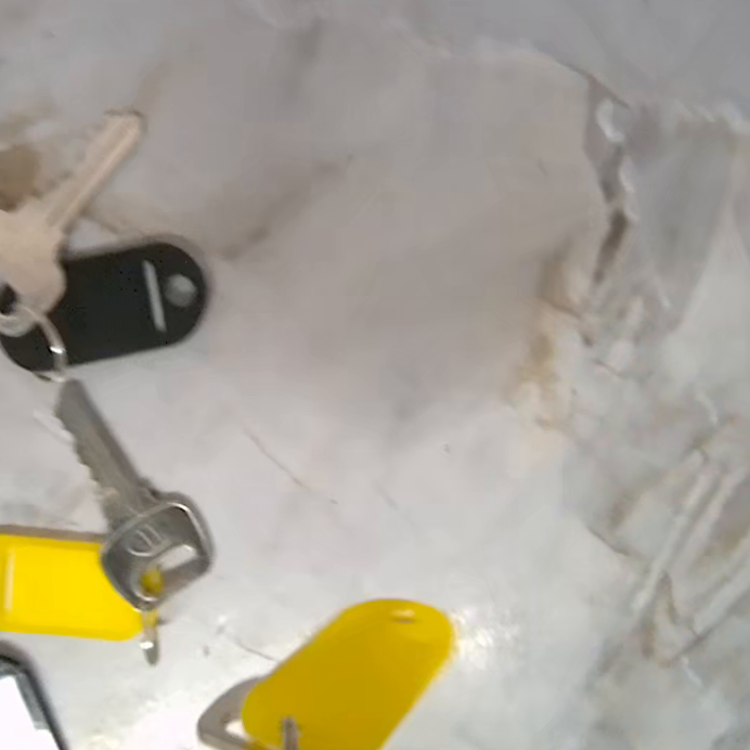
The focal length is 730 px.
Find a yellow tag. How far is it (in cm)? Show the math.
Location: (33, 585)
Opposite edges: (49, 634), (55, 536)
Apparent size = √((55 − 49)² + (634 − 536)²) = 98 px
Physical size ≈ 2.3 cm
Depth = focal length × physical size / apparent size = 730 × 2.3 / 98 = 17.1 cm
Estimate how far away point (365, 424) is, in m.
0.172
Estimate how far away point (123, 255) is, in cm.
16.2
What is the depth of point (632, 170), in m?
0.162
